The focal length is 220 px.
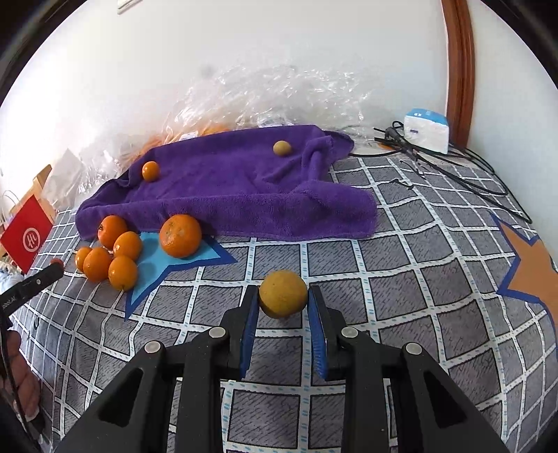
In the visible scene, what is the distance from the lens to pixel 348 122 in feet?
1.173

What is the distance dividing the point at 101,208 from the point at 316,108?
40.0cm

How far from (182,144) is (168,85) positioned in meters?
0.230

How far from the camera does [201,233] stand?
0.185 metres

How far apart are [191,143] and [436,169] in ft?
1.353

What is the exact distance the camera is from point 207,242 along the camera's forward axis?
0.191m

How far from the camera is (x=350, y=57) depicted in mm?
331

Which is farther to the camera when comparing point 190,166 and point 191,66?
point 191,66

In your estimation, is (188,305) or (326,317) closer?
(326,317)

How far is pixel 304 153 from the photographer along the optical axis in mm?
227

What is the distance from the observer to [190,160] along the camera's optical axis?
0.337 m

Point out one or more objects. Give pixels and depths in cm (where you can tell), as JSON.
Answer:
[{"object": "blue star", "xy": [164, 268], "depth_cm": 17.4}, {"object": "dull yellow round fruit", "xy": [283, 293], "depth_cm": 10.6}, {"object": "red bag", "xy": [26, 237]}, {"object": "small tan fruit", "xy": [281, 147], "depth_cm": 28.4}, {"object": "purple towel", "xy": [237, 188]}, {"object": "white box", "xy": [427, 130], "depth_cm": 28.0}]

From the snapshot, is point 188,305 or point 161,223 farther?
point 161,223

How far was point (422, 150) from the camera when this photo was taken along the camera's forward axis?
0.969ft

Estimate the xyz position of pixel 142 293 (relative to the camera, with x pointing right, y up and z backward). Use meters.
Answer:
(-0.123, -0.049, -0.155)

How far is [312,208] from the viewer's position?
0.543 ft

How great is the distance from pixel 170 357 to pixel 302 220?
0.136 meters

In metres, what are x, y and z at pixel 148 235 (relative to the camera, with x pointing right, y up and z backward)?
(-0.153, 0.002, -0.211)
